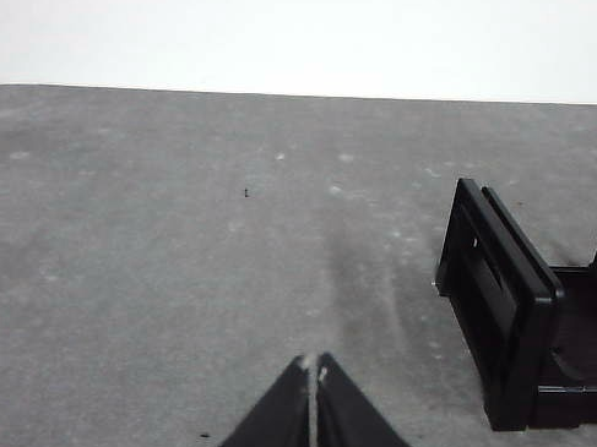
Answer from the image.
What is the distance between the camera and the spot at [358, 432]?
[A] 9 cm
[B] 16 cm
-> A
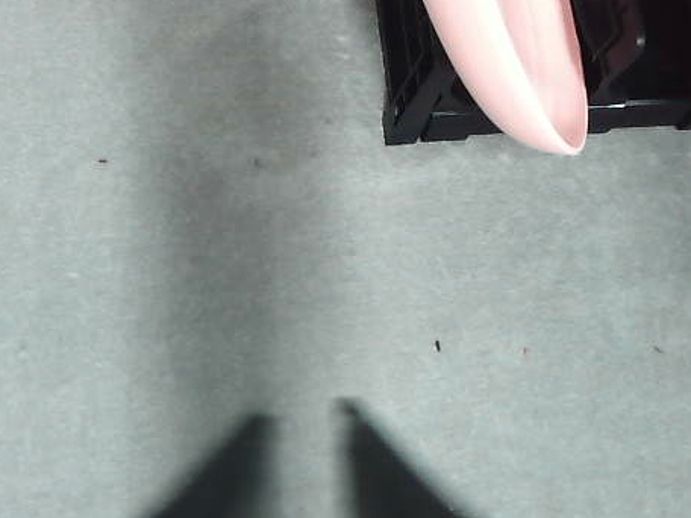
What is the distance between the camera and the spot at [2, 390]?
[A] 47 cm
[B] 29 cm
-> B
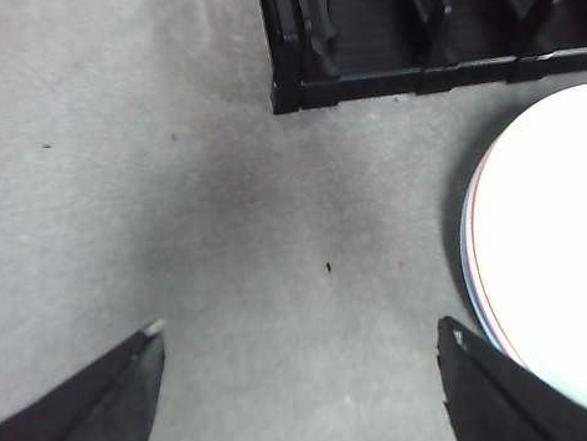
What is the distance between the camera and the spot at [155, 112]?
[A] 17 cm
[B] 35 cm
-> B
